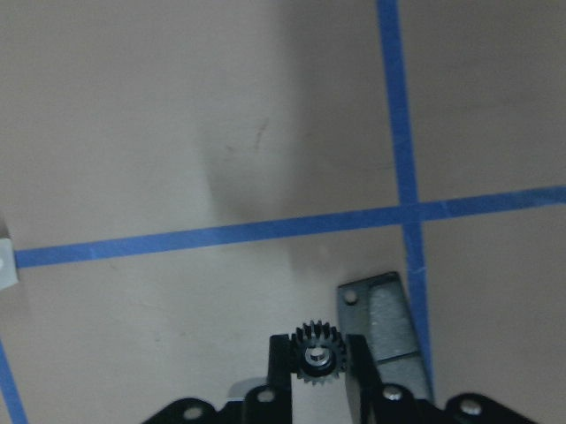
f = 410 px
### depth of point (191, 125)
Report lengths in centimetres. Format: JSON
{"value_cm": 20.6}

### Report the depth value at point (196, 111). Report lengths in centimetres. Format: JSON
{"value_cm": 20.4}

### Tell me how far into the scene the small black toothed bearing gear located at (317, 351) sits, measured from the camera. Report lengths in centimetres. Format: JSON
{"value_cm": 14.6}

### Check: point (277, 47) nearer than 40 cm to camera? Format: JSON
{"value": true}

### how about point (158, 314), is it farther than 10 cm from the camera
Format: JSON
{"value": true}

